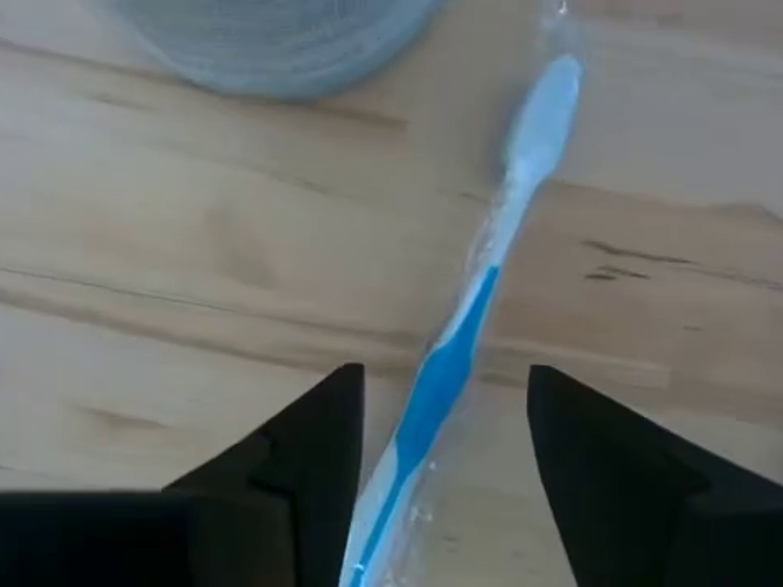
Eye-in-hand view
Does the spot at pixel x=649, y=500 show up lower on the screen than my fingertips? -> Yes.
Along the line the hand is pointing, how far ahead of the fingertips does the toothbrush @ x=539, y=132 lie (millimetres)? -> Along the gripper's pointing direction, the toothbrush @ x=539, y=132 lies ahead of the fingertips by 48 millimetres.
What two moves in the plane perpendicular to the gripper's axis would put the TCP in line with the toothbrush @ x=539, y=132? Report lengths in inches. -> The alignment correction needed for the toothbrush @ x=539, y=132 in the gripper's own frame is 1.0 inches right and 1.8 inches up.
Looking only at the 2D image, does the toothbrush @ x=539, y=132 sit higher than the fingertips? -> Yes.
